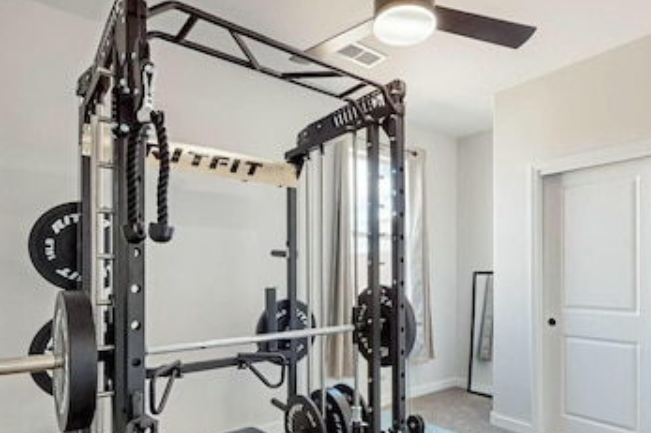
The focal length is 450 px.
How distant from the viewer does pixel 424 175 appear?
15.2 ft

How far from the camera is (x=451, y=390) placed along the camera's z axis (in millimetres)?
4610

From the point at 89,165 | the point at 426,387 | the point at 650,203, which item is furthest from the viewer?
the point at 426,387

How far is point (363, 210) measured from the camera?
13.1 feet

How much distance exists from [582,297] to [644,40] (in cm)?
175

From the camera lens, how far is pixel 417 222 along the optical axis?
4483 millimetres

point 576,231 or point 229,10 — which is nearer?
point 229,10

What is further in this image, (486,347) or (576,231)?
(486,347)

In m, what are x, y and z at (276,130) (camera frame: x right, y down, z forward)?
(-0.38, -0.64, 3.62)

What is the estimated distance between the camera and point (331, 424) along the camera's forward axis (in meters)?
2.34

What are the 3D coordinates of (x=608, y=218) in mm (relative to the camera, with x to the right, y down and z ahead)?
(2027, 42, 3257)

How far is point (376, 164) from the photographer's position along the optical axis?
2133 millimetres

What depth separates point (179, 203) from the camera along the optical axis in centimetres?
304

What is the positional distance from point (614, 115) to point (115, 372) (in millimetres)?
3425

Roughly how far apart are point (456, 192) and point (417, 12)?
3.48m

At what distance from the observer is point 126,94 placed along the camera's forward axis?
4.66 feet

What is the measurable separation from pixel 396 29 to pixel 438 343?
3661 millimetres

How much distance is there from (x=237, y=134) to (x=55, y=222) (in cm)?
153

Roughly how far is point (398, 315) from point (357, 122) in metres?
0.97

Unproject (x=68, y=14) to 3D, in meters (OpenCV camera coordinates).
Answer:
(-1.52, -1.17, 2.81)

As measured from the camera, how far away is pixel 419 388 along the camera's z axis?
447 cm

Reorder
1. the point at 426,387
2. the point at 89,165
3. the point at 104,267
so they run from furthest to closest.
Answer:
the point at 426,387 > the point at 89,165 > the point at 104,267

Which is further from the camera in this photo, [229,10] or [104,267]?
[229,10]
